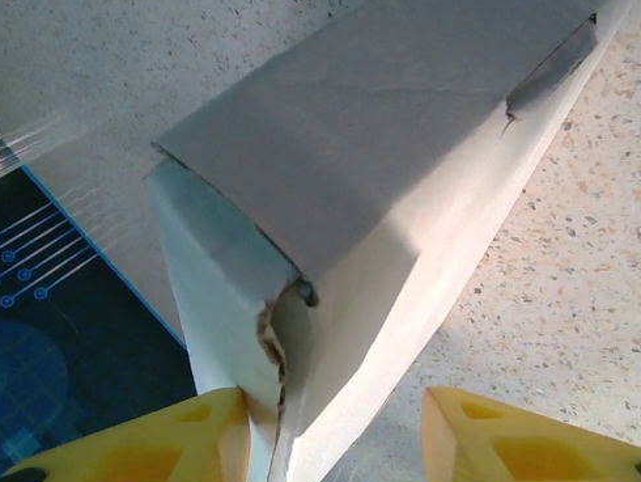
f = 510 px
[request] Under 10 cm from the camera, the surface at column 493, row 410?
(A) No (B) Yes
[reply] (B) Yes
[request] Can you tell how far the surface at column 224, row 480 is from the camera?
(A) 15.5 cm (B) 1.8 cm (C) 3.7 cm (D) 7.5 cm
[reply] (D) 7.5 cm
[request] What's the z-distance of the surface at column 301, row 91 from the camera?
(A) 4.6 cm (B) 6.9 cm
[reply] (B) 6.9 cm
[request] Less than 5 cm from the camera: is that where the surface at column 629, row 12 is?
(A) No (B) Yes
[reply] (A) No
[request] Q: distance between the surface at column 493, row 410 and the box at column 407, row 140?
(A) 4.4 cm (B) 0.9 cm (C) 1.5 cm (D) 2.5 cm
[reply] (A) 4.4 cm
